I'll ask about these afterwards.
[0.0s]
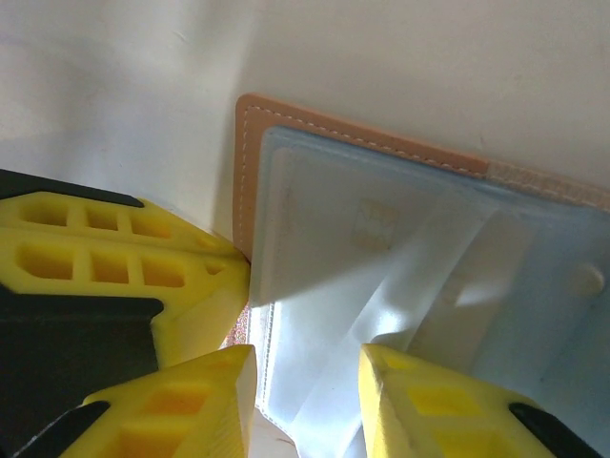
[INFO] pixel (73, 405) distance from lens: 0.076m
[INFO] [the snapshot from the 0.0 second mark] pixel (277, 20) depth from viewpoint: 0.081m
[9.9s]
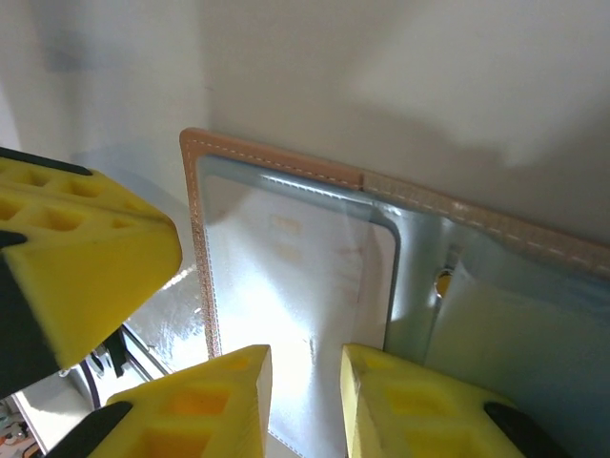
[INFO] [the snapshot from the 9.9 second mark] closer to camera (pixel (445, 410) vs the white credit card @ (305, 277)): Pixel (445, 410)
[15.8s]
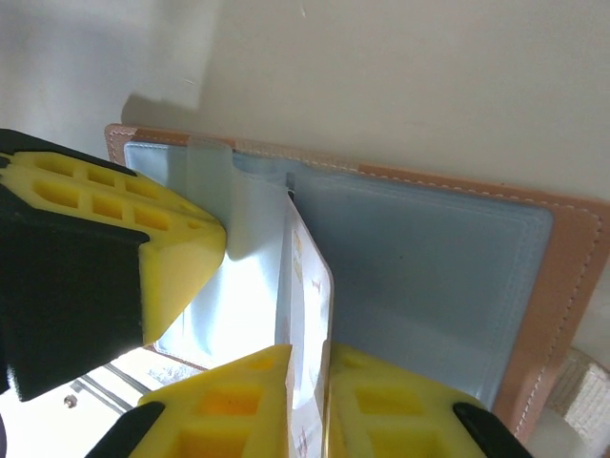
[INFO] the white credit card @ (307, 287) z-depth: 0.107m
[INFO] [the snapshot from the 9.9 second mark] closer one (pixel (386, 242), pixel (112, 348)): Pixel (386, 242)
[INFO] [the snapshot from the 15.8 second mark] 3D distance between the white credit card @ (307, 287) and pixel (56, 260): 0.062m
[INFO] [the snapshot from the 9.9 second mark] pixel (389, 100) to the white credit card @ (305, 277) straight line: 0.049m
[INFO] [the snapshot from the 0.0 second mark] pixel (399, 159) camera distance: 0.077m
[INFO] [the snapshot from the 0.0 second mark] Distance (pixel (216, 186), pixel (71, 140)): 0.076m
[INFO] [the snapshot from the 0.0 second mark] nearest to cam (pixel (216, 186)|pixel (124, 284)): Pixel (124, 284)
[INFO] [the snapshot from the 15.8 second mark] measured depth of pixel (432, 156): 0.094m
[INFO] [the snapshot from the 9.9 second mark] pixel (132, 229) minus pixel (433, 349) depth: 0.021m
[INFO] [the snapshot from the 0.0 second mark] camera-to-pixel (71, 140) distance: 0.144m
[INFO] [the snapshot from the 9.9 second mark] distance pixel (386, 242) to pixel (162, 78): 0.084m
